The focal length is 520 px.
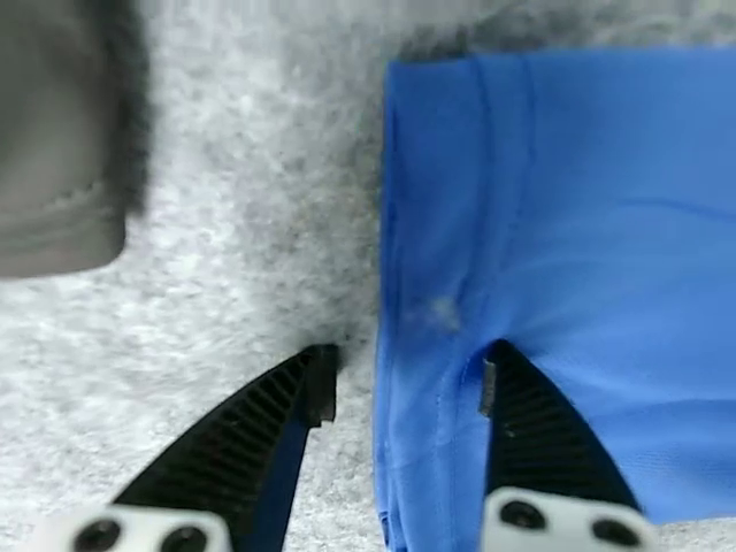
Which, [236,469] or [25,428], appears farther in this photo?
[25,428]

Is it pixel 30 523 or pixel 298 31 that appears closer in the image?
pixel 298 31

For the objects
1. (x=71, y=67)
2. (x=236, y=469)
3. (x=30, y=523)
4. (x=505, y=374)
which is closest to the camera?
(x=71, y=67)

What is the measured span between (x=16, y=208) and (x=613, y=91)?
0.288ft

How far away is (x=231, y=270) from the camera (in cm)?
9.4

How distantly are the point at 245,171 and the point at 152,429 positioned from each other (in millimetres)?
75

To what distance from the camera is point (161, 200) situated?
0.083 m

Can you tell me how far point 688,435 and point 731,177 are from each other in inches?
3.33

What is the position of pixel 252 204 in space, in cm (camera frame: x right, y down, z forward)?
(-1.7, -1.1, 8.5)

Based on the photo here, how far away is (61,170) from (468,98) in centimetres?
5.7

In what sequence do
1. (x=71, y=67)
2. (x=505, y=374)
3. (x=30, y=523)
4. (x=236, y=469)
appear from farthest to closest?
(x=30, y=523)
(x=505, y=374)
(x=236, y=469)
(x=71, y=67)

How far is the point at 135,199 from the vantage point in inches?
3.24

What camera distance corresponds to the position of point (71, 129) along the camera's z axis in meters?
0.066

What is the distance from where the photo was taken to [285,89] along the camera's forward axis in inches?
2.90

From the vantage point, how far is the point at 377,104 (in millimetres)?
77

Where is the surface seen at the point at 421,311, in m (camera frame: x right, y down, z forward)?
(0.014, 0.008, 0.108)

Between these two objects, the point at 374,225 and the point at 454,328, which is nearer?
the point at 374,225

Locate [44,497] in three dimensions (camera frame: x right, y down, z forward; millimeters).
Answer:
(-82, 60, 138)

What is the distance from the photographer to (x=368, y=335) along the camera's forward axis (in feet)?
0.365

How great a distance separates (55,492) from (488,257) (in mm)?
126

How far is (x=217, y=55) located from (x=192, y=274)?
3.9 centimetres

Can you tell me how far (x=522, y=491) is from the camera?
8.0 centimetres

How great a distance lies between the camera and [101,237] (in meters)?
0.078
